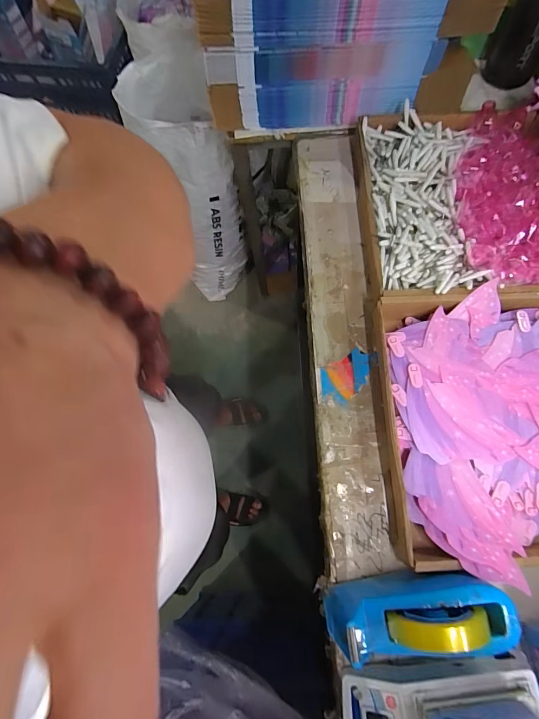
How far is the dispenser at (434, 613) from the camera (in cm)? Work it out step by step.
Edges: (326, 623), (515, 608)
Real size ≈ 22.2 cm
Size in the image = √((515 − 326)² + (623 − 608)²) = 190 px
Focal length ≈ 370 px
Depth = focal length × real size ÷ size in the image = 370 × 22.2 ÷ 190 = 43.2 cm
